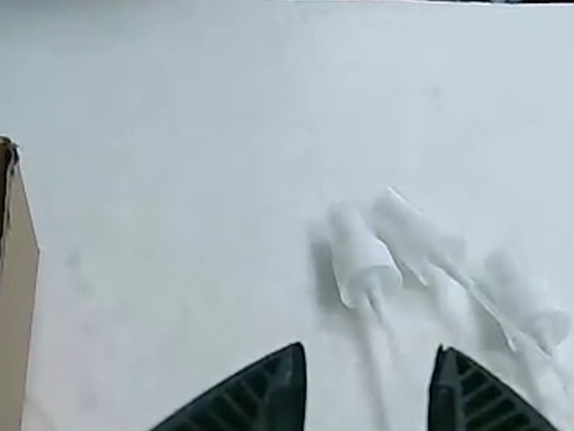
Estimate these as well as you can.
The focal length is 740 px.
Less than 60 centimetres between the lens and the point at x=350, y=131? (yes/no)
yes
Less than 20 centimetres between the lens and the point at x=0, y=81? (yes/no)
no
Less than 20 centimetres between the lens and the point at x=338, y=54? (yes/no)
no
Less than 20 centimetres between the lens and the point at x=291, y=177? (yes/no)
no
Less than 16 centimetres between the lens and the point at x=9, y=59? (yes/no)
no
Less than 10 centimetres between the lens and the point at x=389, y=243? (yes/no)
no
